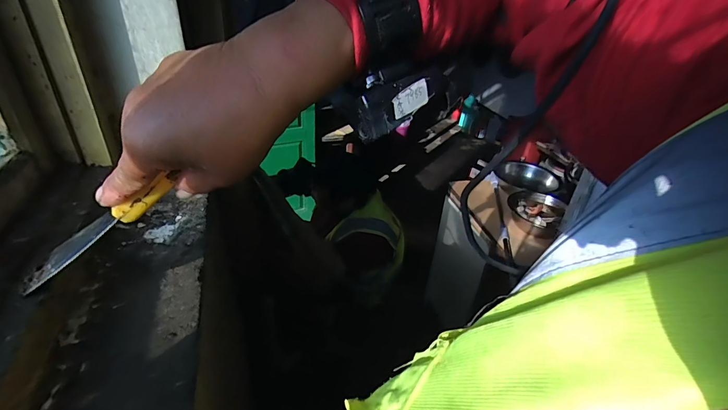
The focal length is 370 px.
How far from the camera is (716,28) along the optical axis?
149 mm

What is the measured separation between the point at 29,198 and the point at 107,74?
15.1 centimetres

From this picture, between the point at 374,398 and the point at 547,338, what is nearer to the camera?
the point at 547,338

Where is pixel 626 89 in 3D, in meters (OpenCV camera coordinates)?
(0.130, -0.057, 0.183)

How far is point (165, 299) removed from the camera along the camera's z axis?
0.323 metres

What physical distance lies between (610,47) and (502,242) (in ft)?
4.098

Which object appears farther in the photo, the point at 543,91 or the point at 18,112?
the point at 18,112

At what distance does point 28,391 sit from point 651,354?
33.8cm

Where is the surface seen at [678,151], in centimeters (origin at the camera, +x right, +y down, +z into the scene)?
(13.0, -2.2, 15.3)

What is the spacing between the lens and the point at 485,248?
1387 millimetres

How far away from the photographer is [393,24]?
0.686ft

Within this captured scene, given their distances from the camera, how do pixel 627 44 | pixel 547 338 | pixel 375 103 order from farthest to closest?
pixel 375 103 > pixel 627 44 > pixel 547 338

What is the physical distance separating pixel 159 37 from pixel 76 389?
1.130 feet

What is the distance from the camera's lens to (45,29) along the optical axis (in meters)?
0.345

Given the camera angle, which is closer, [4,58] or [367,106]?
[367,106]

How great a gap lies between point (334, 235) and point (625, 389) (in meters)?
1.307

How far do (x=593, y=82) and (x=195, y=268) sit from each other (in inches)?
13.88

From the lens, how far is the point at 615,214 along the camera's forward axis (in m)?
0.163

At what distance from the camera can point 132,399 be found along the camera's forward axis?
0.250 meters

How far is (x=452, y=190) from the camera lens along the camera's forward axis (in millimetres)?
1686

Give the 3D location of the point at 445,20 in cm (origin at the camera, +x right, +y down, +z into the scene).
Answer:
(5.0, -11.4, 22.7)

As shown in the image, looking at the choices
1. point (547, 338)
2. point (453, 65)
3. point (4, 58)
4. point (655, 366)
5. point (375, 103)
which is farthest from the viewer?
point (4, 58)

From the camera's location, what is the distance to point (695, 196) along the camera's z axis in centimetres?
14.2
